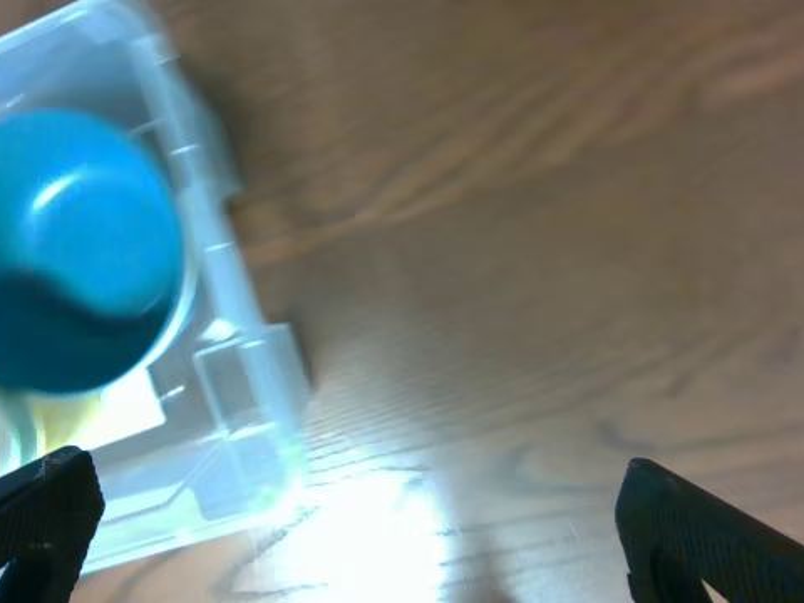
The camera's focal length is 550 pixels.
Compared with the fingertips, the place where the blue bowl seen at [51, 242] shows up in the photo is higher.
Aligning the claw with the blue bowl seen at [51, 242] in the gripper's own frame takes 0.214 meters to the left and 0.051 meters down.
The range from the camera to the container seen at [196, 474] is 0.415 meters.
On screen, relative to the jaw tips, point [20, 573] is lower.
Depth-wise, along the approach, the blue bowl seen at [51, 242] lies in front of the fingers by 0.292 meters.
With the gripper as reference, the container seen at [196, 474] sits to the left.
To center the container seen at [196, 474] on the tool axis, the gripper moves 0.119 meters to the left and 0.224 meters down.
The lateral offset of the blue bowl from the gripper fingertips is 0.214 meters to the left.
